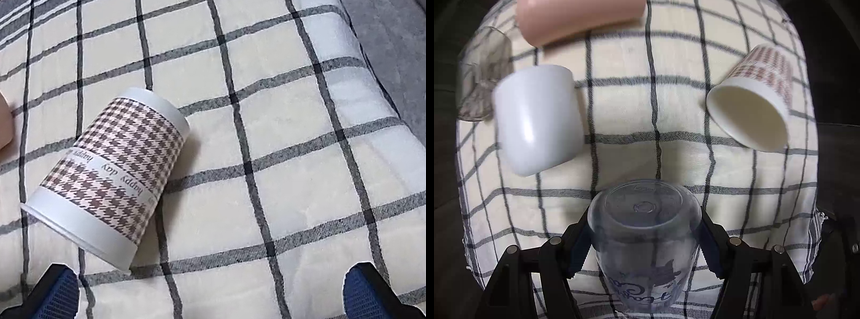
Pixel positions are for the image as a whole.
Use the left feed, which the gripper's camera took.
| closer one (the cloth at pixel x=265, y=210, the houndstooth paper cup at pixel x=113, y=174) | houndstooth paper cup |
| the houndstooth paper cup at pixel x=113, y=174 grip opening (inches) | 2.1 |
